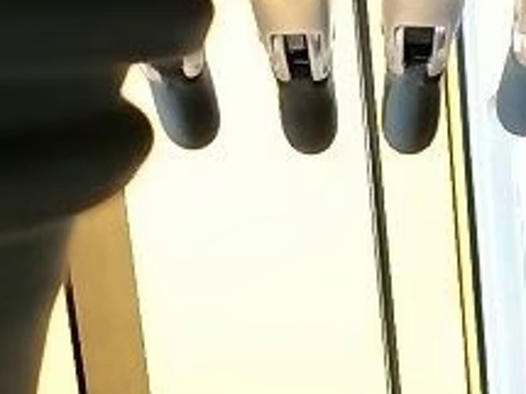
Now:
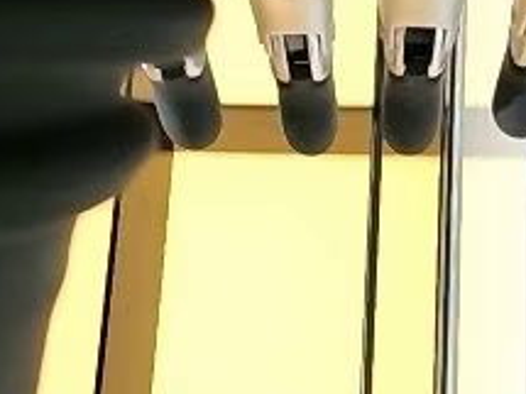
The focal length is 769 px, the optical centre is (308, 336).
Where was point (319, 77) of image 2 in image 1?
on the gripper
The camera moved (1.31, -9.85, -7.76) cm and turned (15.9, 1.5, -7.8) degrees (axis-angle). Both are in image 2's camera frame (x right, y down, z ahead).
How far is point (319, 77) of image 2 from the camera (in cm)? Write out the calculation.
Match in image 1: it moves with the camera, so can't triangulate
Depth by eye ≈ 14.8 cm
